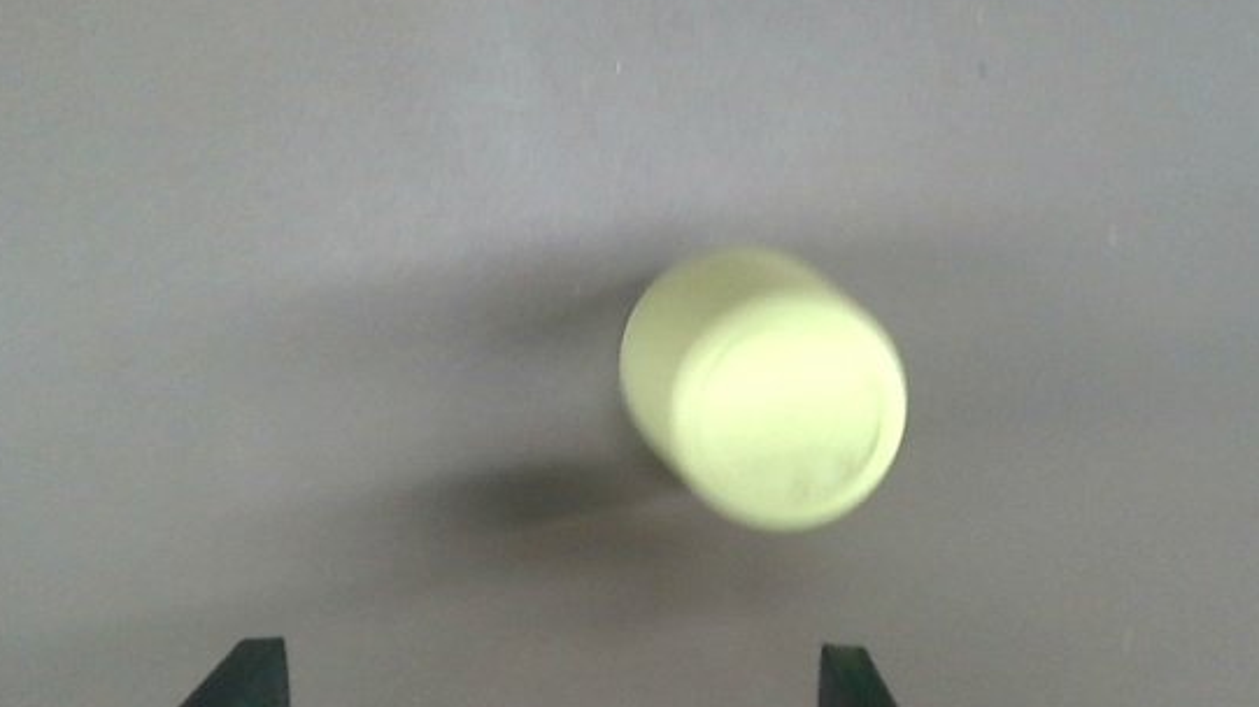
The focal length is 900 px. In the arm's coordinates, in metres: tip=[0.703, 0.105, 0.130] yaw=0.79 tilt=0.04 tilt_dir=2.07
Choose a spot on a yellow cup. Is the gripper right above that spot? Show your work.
Yellow cup: at (771, 387)
Going straight down, the gripper lands at: (581, 486)
Gap right in the image ≈ 0.047 m
Gap up in the image ≈ 0.044 m
Image right, in the arm's axes = (cos(yaw), sin(yaw)) = (cos(0.79), sin(0.79)) = (0.704, 0.710)
Image up, in the arm's axes = (-sin(yaw), cos(yaw)) = (-0.710, 0.704)
Move = gap right × image right + gap up × image up = 0.047 × (0.704, 0.710) + 0.044 × (-0.710, 0.704) = (0.002, 0.064) m
New position = tip + move = (0.703, 0.105) + (0.002, 0.064) = (0.705, 0.169) m
Length of the move = √(0.002² + 0.064²) = 0.064 m
Lined up (within 0.02 m)? 0.064 ≥ 0.02, so no
